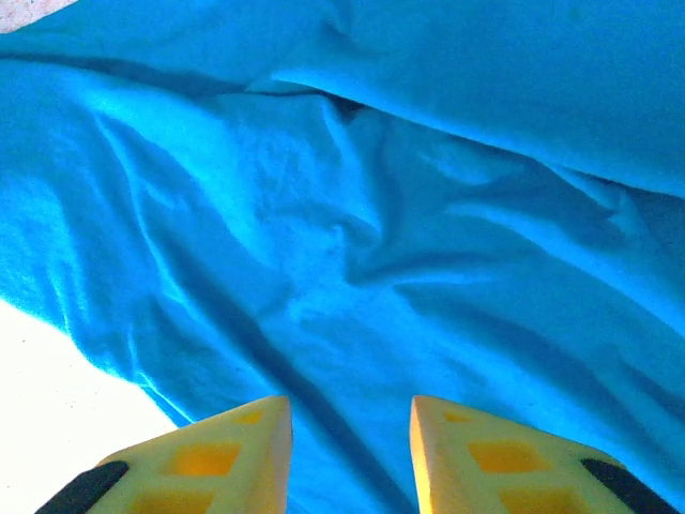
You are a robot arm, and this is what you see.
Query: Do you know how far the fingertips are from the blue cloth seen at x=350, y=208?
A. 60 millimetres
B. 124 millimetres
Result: B
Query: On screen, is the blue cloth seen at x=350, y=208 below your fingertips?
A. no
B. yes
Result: A
